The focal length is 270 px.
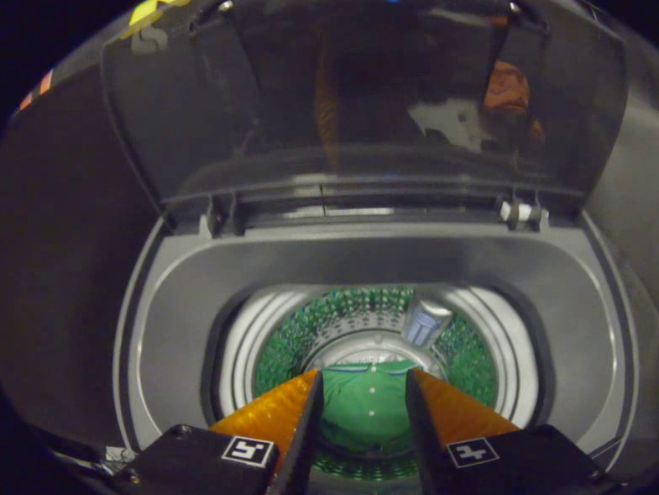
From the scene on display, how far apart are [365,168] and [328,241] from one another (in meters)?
0.06

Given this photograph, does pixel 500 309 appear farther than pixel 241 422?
Yes

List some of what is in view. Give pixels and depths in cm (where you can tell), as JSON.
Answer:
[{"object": "top-loading washing machine", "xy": [363, 256], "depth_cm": 18.7}, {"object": "green garment", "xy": [363, 416]}, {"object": "drum", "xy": [477, 370]}, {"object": "white clip", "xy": [519, 212], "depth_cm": 15.8}]

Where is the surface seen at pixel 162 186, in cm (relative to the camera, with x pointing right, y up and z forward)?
(-13.6, 6.0, 18.8)

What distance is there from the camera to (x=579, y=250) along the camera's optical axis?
139 mm

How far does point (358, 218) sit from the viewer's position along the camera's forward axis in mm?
187

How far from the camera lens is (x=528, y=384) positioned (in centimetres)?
14.7

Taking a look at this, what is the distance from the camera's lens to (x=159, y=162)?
0.17 meters

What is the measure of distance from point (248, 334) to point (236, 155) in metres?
0.16

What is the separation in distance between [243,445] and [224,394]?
142mm

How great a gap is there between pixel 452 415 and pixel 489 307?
14.0 centimetres

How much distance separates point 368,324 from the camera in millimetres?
224

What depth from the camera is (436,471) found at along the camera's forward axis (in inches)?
1.94

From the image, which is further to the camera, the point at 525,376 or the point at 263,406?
the point at 525,376

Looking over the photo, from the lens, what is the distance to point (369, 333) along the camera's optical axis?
223 mm

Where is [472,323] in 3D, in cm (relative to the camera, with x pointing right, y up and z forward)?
(11.5, -7.0, 19.4)

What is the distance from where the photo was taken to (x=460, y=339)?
19.7 centimetres
